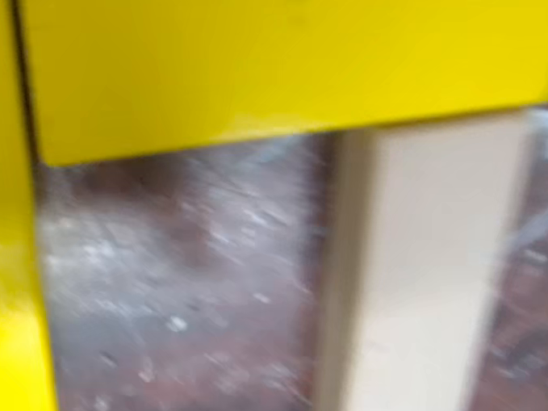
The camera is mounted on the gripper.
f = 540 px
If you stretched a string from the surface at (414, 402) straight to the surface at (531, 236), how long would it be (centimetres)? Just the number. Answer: 4.5
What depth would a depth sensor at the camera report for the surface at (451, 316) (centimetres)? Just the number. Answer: 13.4
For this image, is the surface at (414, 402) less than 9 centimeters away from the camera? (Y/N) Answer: N.
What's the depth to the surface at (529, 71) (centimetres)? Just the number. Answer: 11.2
